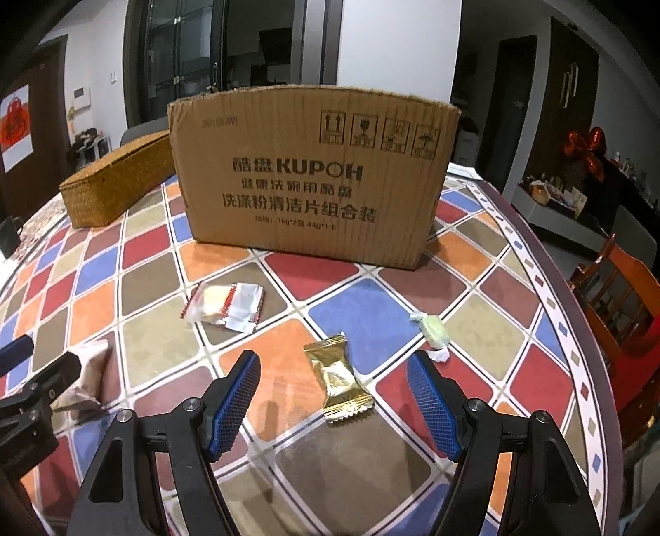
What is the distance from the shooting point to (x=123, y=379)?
0.13 metres

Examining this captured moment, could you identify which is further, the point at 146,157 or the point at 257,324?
the point at 146,157

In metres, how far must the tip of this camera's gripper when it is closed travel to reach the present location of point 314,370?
0.03

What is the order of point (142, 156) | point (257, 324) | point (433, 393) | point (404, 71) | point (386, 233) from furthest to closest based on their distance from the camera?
point (404, 71)
point (142, 156)
point (386, 233)
point (257, 324)
point (433, 393)

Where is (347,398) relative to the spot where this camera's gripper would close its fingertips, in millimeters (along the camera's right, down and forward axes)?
(7, 30, 7)

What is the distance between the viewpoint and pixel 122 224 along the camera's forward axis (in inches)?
10.92

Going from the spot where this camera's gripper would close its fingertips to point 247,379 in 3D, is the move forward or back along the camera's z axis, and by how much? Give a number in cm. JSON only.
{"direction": "back", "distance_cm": 3.3}

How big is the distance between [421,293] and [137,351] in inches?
9.48

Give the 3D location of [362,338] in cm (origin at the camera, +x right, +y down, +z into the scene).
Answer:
(2.1, 3.9, 17.7)

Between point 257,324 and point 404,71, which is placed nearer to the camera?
point 257,324

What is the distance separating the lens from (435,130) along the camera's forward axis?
0.449 feet

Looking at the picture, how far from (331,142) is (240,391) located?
159 millimetres

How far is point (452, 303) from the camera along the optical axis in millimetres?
206

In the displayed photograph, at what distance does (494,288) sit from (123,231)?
18.54 inches

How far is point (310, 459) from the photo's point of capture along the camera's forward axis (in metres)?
0.12

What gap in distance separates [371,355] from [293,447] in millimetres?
80

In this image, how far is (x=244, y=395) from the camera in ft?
0.30

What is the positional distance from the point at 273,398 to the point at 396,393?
0.08m

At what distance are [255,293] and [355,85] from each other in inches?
51.17

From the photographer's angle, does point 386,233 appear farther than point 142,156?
No

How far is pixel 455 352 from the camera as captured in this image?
17.0cm

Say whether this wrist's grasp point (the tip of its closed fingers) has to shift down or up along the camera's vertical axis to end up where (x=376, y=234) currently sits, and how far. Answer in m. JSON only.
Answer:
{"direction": "up", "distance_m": 0.077}

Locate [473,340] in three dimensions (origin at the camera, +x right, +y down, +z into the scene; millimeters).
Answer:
(112, 45, 178)

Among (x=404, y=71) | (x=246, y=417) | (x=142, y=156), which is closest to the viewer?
(x=246, y=417)

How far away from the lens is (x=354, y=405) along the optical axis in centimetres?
13.3

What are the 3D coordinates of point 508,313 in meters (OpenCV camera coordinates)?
(0.167, 0.029, 0.200)

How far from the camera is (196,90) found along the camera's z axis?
2.10 m
